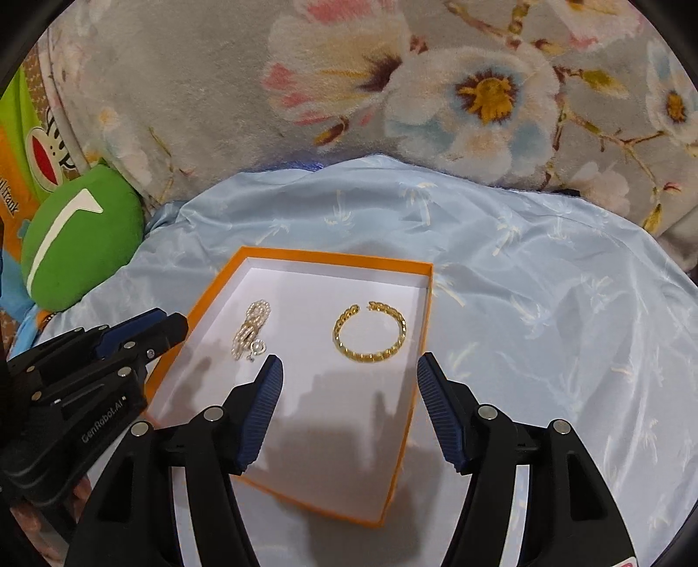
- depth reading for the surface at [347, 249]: 272 millimetres
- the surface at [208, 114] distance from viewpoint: 277 millimetres
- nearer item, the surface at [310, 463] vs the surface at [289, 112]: the surface at [310, 463]
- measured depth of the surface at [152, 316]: 142 millimetres
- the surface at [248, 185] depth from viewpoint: 319 millimetres
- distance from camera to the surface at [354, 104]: 259 millimetres
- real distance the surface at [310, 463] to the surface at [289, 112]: 365 millimetres
